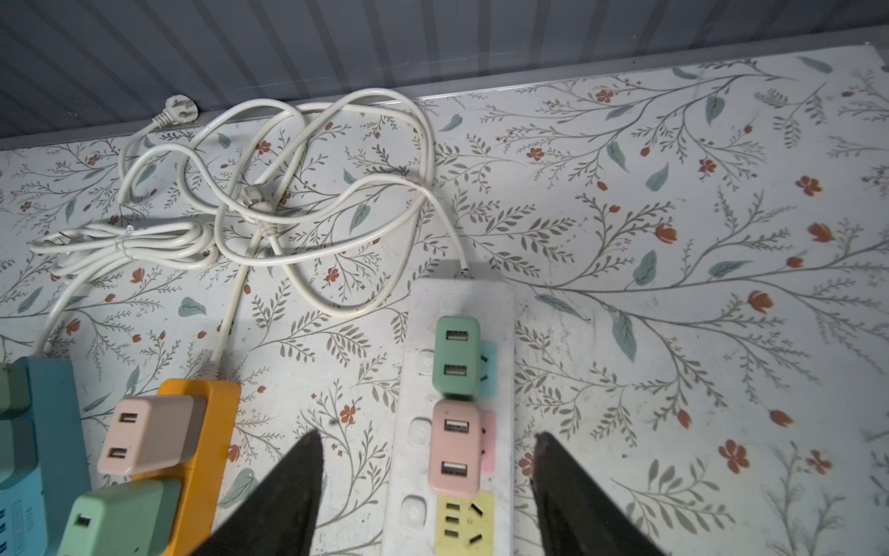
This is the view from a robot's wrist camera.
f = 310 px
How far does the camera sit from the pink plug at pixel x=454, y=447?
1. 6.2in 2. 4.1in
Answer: 1. 6.2in
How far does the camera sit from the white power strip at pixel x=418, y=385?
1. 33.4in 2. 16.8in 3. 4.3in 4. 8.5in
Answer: 4. 8.5in
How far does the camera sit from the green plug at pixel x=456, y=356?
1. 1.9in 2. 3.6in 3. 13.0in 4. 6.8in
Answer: 4. 6.8in
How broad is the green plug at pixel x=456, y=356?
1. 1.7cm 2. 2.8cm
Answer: 2. 2.8cm
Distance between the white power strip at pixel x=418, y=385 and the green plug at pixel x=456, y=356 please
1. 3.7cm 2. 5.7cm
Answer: 2. 5.7cm
